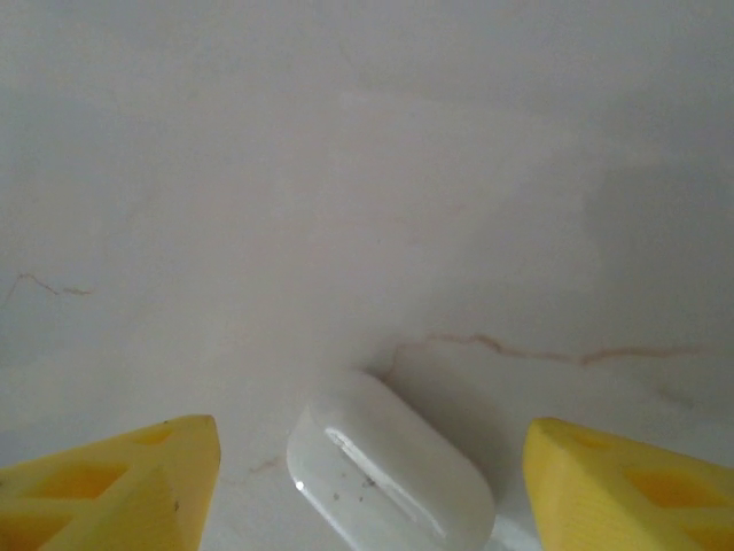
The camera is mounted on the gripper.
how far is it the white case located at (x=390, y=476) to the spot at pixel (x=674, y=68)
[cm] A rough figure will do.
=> About 11 centimetres.
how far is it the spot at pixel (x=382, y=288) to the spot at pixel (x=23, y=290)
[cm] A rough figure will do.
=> About 23 centimetres.
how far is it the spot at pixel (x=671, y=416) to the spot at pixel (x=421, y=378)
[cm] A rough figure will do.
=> About 6 centimetres.
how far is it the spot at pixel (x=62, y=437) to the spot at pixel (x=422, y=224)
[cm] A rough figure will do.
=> About 24 centimetres.
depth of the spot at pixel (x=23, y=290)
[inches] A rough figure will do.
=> About 10 inches.
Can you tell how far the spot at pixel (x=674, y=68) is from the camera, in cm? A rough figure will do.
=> About 9 centimetres.
